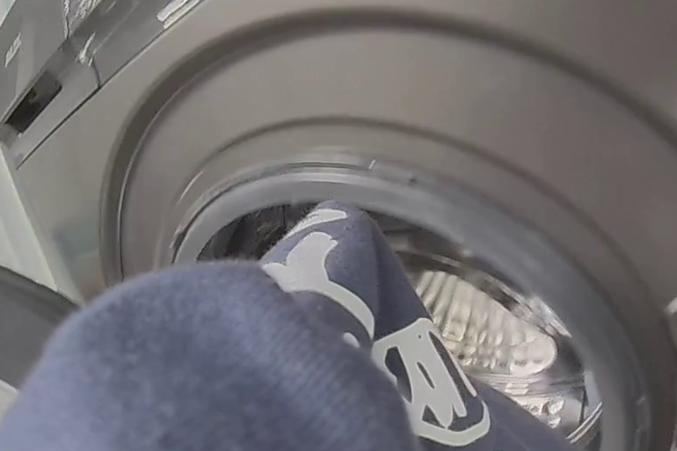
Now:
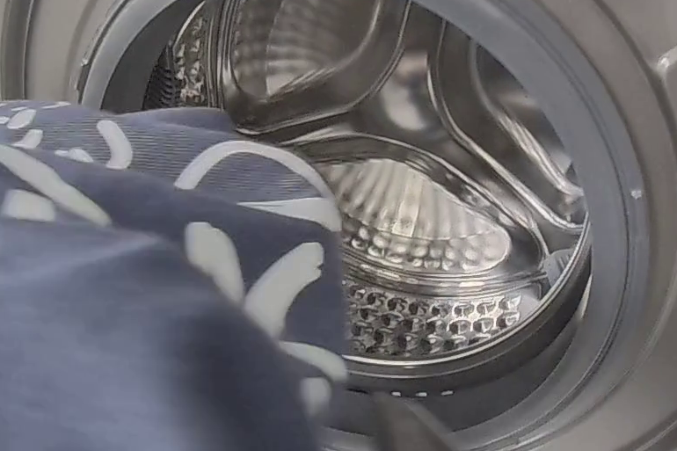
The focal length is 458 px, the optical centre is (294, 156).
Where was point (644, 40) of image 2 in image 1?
[656, 287]
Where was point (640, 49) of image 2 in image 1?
[651, 294]
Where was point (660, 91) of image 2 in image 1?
[666, 326]
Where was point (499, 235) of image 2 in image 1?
[548, 345]
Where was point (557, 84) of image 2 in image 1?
[578, 319]
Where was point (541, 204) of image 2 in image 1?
hidden
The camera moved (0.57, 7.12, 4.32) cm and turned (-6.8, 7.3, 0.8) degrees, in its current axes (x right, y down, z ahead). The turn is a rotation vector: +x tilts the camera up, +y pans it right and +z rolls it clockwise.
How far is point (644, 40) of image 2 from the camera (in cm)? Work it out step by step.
In image 1: (656, 287)
Lens distortion: too large to triangulate
Depth by eye ≈ 13.1 cm
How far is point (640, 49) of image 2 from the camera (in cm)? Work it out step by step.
In image 1: (651, 294)
Lens distortion: too large to triangulate
Depth by eye ≈ 13.3 cm
